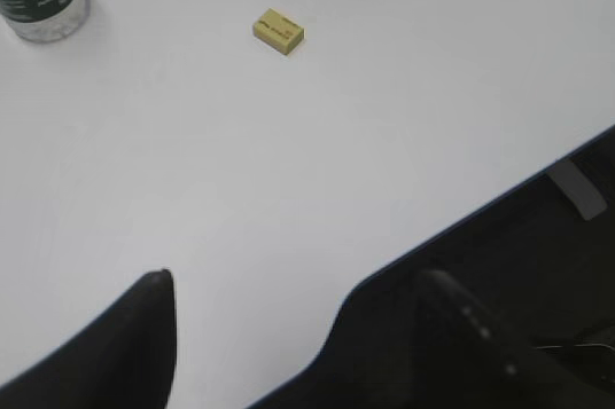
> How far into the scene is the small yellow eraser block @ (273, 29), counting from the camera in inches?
15.8
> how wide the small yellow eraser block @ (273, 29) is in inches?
1.3
